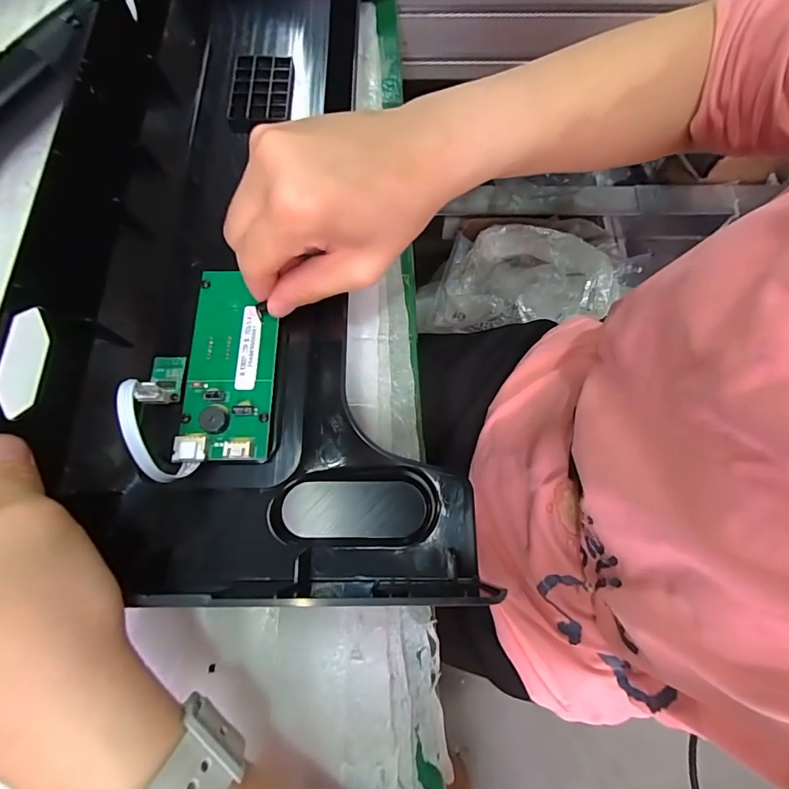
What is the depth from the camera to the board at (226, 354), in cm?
24.1
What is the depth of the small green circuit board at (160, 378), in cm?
23.2
